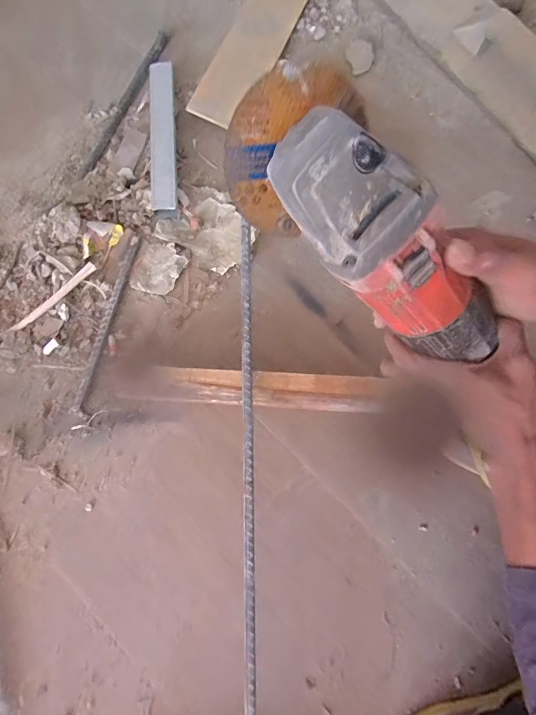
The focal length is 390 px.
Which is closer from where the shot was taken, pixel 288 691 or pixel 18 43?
pixel 288 691

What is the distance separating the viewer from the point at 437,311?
25.1 cm

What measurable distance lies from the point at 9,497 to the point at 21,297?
26.4cm

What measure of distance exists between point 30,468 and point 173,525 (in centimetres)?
19.7

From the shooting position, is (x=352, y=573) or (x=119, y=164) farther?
(x=119, y=164)

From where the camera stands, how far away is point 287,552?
47.3 cm

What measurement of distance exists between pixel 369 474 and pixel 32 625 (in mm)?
435

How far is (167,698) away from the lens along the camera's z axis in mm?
434

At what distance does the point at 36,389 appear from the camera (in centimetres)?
51.4

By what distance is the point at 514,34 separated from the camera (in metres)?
0.591

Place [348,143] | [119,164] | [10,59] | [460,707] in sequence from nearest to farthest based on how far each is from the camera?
1. [348,143]
2. [460,707]
3. [119,164]
4. [10,59]

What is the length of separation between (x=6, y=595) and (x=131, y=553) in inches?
5.87

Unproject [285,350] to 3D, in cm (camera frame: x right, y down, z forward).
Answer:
(2.4, -0.9, 53.5)

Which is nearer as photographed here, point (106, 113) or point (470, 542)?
point (470, 542)

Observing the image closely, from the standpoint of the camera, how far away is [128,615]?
455 millimetres

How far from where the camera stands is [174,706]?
433 millimetres

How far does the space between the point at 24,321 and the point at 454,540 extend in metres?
0.621

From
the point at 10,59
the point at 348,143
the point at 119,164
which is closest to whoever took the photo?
the point at 348,143

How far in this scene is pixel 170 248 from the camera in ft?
1.795

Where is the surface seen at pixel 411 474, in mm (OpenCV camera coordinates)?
(181, 148, 492)

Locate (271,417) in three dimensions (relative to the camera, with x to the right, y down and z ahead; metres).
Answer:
(0.004, 0.079, 0.506)

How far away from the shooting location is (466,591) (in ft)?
1.505

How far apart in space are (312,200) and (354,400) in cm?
30.4
